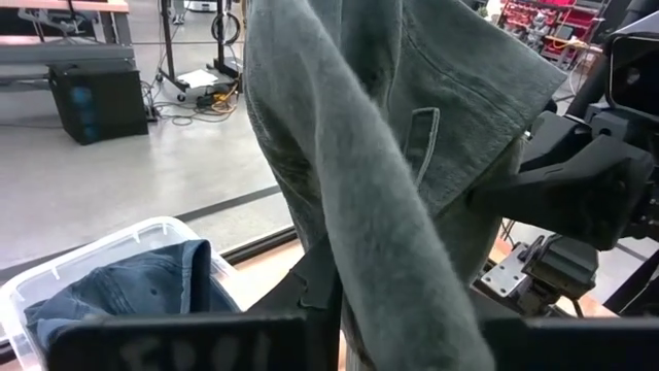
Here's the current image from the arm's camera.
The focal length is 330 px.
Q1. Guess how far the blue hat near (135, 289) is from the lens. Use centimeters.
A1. 36.4 cm.

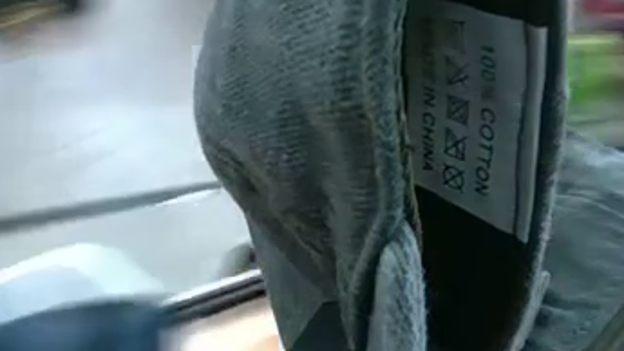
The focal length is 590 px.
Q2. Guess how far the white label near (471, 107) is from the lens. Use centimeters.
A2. 10.7 cm.

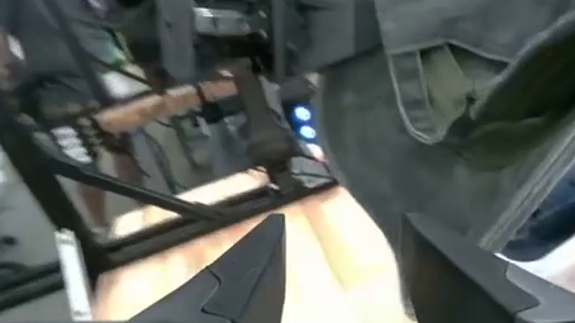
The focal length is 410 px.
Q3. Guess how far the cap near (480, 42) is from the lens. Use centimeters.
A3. 18.6 cm.

